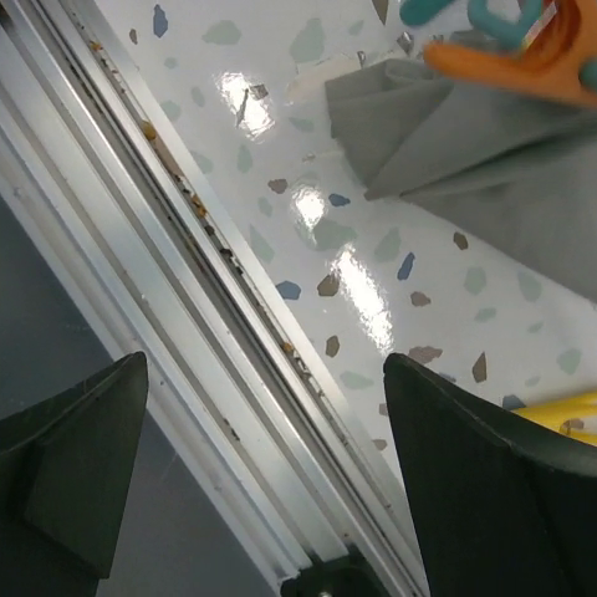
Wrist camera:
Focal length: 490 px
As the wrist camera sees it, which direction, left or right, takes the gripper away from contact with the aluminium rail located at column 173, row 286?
Right.
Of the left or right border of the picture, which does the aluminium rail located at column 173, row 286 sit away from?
Right.
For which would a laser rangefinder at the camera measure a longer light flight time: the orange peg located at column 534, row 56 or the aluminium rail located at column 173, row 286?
The aluminium rail.
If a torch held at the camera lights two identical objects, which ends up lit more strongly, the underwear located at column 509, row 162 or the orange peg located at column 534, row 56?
The orange peg.
